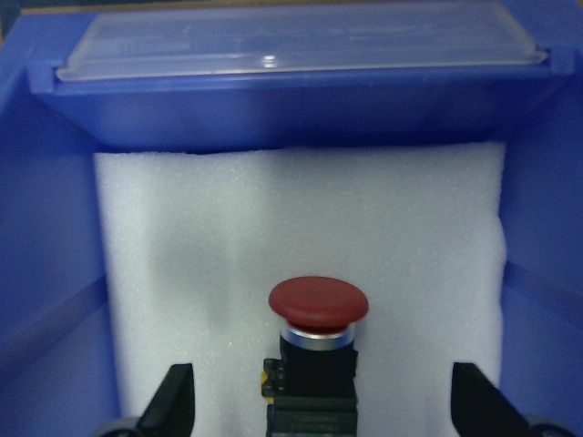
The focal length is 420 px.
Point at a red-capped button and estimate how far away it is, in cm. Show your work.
Pixel: (312, 302)
Edges: (270, 304), (367, 304)
Span in pixels = 367 - 270 = 97 px
Actual span ≈ 3.7 cm
Distance = focal length × actual span / span in pixels = 420 × 3.7 / 97 = 16.0 cm
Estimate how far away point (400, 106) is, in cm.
15.2
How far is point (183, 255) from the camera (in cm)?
18.0
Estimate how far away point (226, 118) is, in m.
0.155
